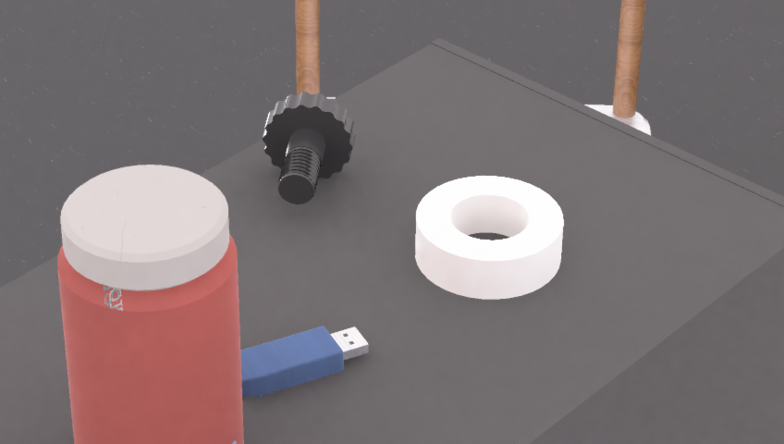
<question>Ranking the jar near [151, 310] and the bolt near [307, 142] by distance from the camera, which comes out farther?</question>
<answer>The bolt lies farther out.</answer>
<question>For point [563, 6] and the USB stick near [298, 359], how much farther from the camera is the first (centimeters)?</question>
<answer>Depth difference is 292.8 centimeters.</answer>
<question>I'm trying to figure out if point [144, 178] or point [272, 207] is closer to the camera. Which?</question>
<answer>The nearer one is point [144, 178].</answer>
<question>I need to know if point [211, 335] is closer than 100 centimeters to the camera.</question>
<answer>Yes.</answer>
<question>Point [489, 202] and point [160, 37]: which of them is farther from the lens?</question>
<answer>Probably point [160, 37].</answer>
